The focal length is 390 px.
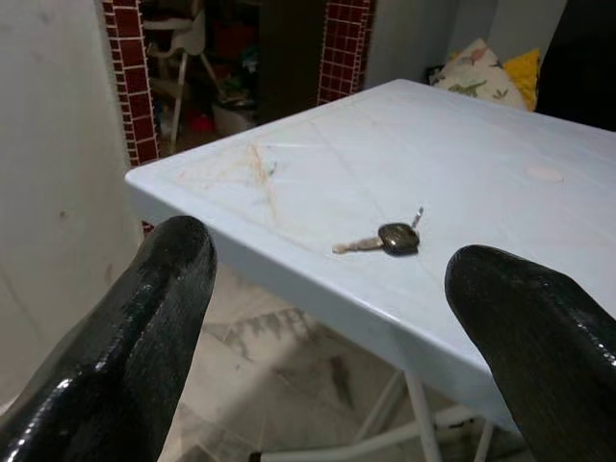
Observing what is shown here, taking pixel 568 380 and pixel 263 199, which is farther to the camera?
pixel 263 199

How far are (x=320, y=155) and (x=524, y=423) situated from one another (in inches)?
17.97

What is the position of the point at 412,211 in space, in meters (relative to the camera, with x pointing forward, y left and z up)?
(0.408, -0.106, 0.019)

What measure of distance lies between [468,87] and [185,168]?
3.830ft

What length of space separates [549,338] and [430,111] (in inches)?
32.20

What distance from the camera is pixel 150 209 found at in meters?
0.402

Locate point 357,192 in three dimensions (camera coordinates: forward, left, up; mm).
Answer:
(431, -52, 40)

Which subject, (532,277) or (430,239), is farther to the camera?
(430,239)

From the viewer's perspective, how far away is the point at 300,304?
12.66 inches

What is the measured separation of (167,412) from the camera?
0.072m

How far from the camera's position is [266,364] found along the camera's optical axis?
1.031 m

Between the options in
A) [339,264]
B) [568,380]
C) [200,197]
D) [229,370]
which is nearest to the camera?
[568,380]

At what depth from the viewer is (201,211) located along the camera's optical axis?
1.213 feet

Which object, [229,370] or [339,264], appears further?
[229,370]

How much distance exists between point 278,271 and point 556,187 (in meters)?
0.401

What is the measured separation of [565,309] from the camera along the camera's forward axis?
0.222 feet

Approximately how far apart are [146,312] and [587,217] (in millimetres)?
509

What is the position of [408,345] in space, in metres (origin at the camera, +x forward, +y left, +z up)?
(0.270, -0.068, -0.080)

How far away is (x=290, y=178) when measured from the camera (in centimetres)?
44.5

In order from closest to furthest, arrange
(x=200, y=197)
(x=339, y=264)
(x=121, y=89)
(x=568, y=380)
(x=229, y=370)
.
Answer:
1. (x=568, y=380)
2. (x=339, y=264)
3. (x=200, y=197)
4. (x=121, y=89)
5. (x=229, y=370)

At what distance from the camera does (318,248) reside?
13.24 inches

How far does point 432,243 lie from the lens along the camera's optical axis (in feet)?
1.181

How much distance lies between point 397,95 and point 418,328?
70.8cm
